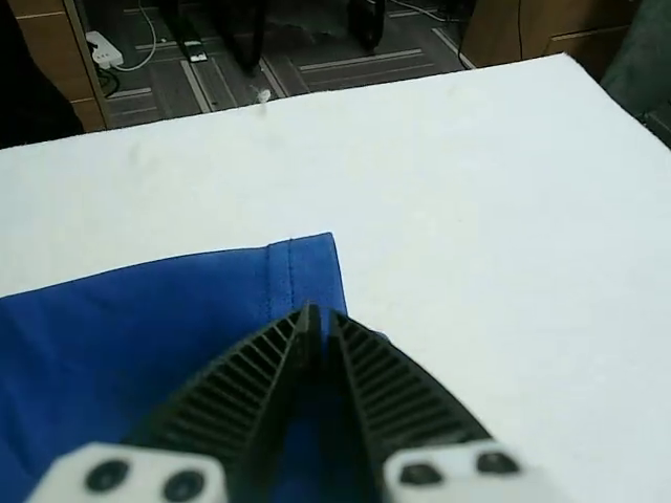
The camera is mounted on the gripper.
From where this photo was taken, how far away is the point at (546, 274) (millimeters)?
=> Estimated at 234 millimeters.
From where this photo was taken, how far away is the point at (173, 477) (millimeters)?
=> Estimated at 72 millimeters.
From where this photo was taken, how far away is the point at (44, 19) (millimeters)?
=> Estimated at 816 millimeters.
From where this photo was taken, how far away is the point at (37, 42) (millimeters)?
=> Estimated at 842 millimeters.
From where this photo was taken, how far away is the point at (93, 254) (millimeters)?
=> Estimated at 213 millimeters.
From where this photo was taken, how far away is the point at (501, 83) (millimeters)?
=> Estimated at 326 millimeters.
